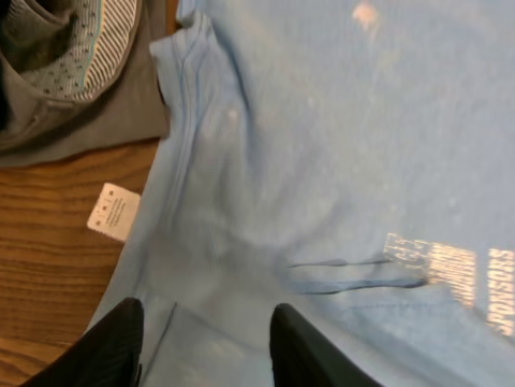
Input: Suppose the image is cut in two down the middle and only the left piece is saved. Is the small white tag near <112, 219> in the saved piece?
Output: Yes
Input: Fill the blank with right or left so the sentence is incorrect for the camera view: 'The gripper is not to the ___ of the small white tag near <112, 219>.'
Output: Right
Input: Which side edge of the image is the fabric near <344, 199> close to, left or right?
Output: Right
